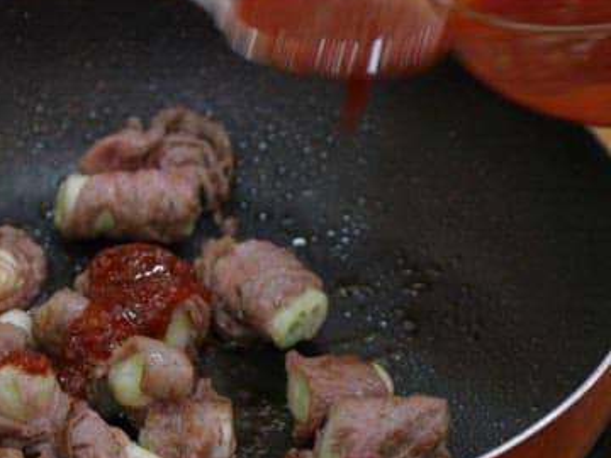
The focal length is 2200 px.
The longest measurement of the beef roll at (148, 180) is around 57 mm.
